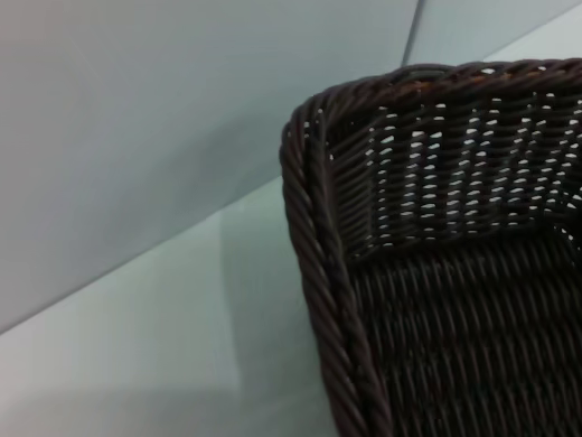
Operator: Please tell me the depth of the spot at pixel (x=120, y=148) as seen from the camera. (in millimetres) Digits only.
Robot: 295
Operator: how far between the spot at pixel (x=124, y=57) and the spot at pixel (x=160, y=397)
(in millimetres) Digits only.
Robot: 181
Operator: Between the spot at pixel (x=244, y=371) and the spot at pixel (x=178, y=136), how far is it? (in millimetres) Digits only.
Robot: 132
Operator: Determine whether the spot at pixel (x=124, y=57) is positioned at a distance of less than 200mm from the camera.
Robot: no
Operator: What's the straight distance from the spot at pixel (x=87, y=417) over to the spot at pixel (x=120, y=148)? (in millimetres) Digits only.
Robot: 142
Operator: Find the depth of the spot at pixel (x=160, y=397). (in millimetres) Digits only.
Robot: 351
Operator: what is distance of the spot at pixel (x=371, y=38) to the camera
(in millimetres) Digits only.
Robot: 356
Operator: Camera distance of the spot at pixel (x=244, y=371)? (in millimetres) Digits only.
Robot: 364
